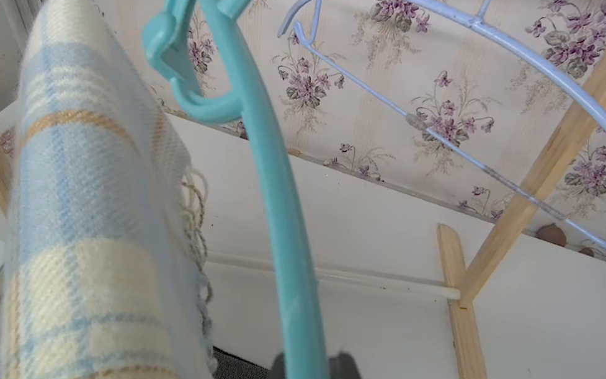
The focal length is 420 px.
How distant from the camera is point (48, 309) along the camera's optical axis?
0.115 meters

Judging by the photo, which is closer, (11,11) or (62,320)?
(62,320)

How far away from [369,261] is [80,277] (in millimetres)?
527

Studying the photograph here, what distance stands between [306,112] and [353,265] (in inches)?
9.95

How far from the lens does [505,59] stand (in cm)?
54.9

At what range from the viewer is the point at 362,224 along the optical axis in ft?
2.153

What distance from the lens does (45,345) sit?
0.111 meters

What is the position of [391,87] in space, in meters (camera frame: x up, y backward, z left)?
(0.149, -0.630, -0.138)

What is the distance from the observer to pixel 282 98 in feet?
2.321

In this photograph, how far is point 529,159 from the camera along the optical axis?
2.075 feet

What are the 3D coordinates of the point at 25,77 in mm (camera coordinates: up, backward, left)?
(40, -154, 104)

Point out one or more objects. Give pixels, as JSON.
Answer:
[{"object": "teal plastic hanger", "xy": [273, 154]}]

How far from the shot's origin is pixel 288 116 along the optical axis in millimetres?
725

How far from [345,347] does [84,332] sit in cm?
46.1

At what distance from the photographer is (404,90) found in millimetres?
625

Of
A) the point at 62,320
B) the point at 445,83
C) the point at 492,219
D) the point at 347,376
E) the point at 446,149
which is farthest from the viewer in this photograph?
the point at 492,219

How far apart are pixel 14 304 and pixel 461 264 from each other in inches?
23.16

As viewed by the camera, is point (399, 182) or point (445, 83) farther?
point (399, 182)
